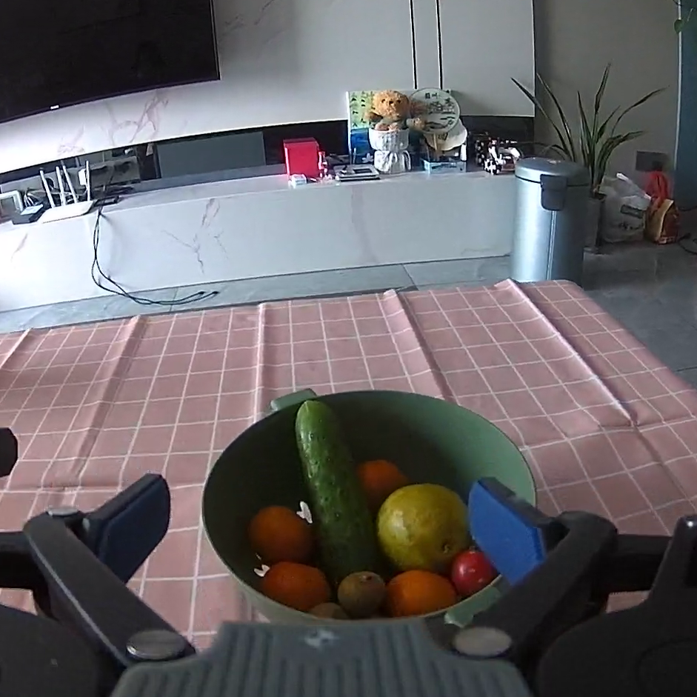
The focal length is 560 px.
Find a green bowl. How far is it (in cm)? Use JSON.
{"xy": [438, 442], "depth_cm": 39.3}
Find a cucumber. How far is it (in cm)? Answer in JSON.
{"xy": [348, 543], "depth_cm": 32.8}
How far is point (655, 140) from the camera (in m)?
2.057
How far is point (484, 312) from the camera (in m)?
0.685
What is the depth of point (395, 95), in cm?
184.8
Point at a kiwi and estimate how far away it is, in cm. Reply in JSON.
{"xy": [360, 592], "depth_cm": 29.1}
